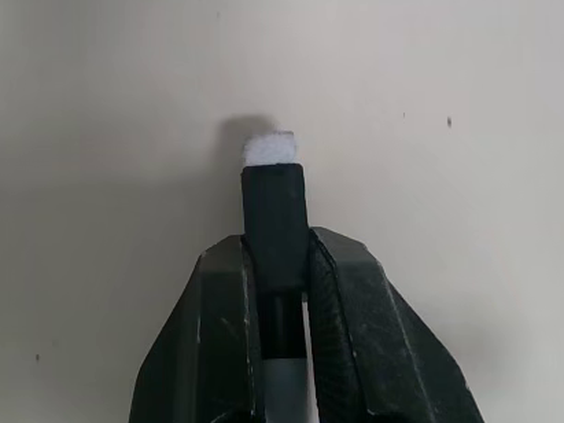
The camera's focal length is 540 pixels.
- the spot at (x=502, y=198) depth from viewpoint: 0.11 m
- the slim marker at (x=273, y=194) depth from viewpoint: 0.09 m
- the spot at (x=341, y=121) depth from viewpoint: 0.11 m
- the spot at (x=529, y=290) depth from viewpoint: 0.11 m
- the spot at (x=253, y=227) depth from viewpoint: 0.09 m
- the spot at (x=61, y=213) depth from viewpoint: 0.10 m
- measured distance the slim marker at (x=273, y=194) to the spot at (x=529, y=290): 0.05 m
